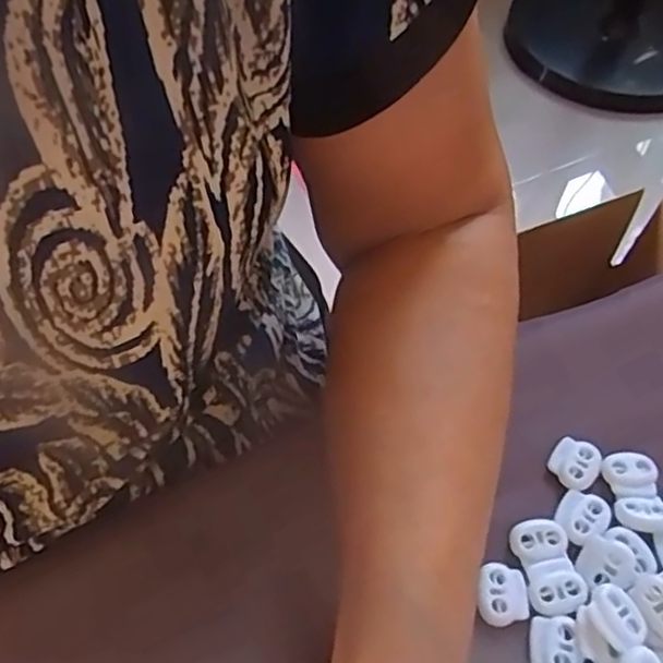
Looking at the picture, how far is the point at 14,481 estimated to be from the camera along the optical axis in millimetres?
240

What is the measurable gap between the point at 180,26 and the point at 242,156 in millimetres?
41

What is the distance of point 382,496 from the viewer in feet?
0.752

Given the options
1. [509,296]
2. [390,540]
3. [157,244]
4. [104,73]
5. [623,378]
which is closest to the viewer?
[104,73]

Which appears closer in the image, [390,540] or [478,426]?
[390,540]

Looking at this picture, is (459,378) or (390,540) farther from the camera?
(459,378)

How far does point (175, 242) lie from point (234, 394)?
0.135 metres

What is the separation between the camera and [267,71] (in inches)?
7.87

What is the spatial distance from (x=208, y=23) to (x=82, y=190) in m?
0.051

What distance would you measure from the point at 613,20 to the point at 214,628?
1.350m

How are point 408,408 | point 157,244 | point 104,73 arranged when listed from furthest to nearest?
point 408,408
point 157,244
point 104,73

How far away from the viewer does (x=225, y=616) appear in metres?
0.258

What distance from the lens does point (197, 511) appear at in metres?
0.291

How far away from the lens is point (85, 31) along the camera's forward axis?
0.153m

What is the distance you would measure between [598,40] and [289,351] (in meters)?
1.333

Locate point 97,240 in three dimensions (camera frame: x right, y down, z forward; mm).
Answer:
(-62, -24, 184)

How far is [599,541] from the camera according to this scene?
0.887ft

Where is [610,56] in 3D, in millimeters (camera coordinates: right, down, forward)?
(554, -548, 1382)

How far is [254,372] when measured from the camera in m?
0.335

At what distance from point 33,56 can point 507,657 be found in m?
0.241

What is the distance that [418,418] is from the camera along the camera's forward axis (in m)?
0.247

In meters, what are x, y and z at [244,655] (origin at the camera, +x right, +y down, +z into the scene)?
(-0.031, 0.115, 0.247)

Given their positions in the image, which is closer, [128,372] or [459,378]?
[128,372]
